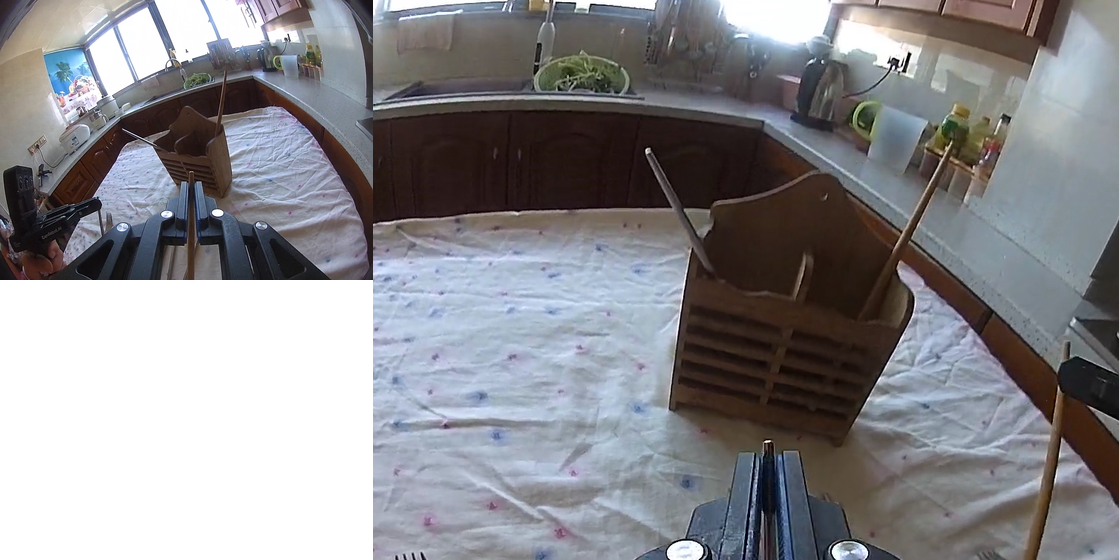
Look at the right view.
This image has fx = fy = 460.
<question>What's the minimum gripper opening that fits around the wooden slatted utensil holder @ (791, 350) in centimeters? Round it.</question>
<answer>14</answer>
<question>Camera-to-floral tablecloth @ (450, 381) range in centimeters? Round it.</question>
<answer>30</answer>
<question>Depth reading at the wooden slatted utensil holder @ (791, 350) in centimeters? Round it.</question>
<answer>31</answer>
